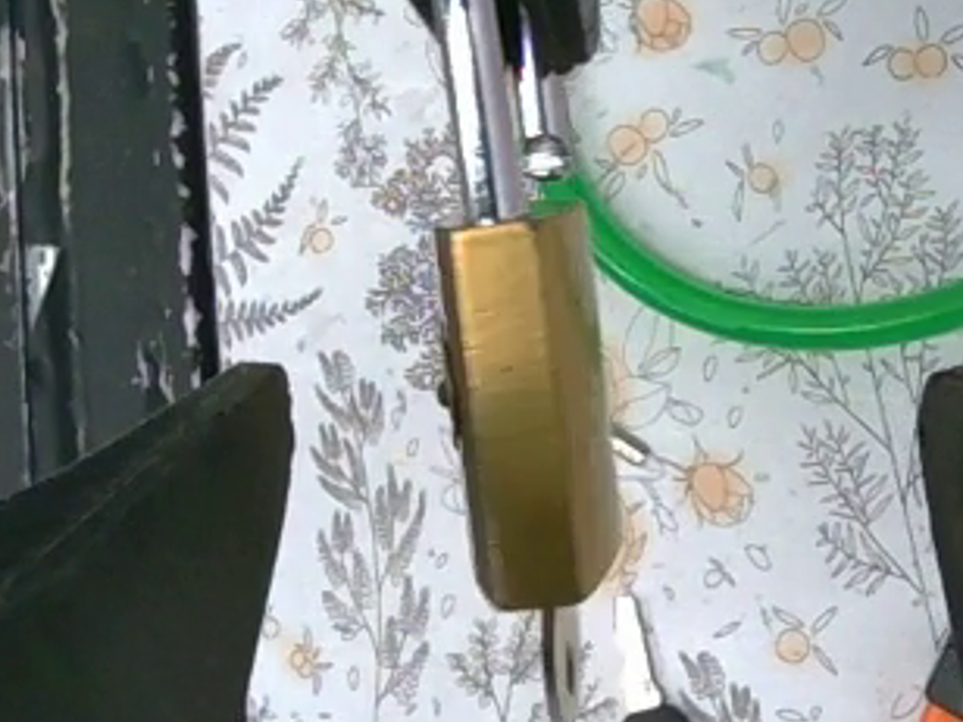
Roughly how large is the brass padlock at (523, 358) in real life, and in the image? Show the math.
True size ≈ 3.9 cm
Edges: (507, 224), (554, 608)
Size in the image = √((554 − 507)² + (608 − 224)²) = 387 px
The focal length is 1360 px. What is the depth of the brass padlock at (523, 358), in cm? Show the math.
Distance from the camera = focal length × true size ÷ size in the image = 1360 × 3.9 ÷ 387 = 13.7 cm
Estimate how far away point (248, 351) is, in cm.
42.6
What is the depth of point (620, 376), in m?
0.40
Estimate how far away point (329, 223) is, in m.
0.43
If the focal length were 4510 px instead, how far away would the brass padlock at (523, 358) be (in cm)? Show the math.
Distance from the camera = focal length × true size ÷ size in the image = 4510 × 3.9 ÷ 387 = 45.4 cm
